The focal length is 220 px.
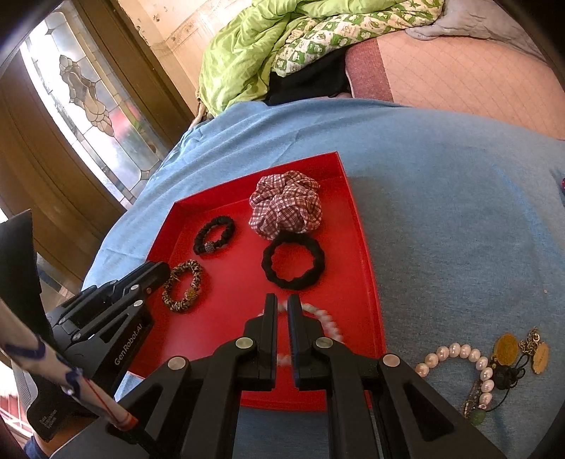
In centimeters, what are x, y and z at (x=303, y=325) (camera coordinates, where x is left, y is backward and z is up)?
(-1.1, -9.1, -3.6)

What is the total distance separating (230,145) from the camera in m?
0.413

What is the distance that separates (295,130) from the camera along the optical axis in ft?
1.179

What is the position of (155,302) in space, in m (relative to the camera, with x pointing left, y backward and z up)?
(0.146, -0.221, -0.070)

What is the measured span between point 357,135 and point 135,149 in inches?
37.35

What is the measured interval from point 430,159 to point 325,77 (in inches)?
15.61

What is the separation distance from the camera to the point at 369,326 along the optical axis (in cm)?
13.3

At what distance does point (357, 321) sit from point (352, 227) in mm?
88

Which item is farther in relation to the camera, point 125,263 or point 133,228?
point 133,228

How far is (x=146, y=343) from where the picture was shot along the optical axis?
0.617 feet

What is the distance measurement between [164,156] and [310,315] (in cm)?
106.2

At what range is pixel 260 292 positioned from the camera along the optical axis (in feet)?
0.601

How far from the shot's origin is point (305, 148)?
1.055 feet

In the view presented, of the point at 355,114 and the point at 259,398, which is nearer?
the point at 259,398

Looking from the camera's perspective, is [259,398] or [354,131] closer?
[259,398]

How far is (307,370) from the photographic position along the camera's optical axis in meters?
0.068

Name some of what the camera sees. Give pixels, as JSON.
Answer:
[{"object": "dark wood door", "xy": [52, 147]}]

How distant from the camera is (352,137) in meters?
0.298
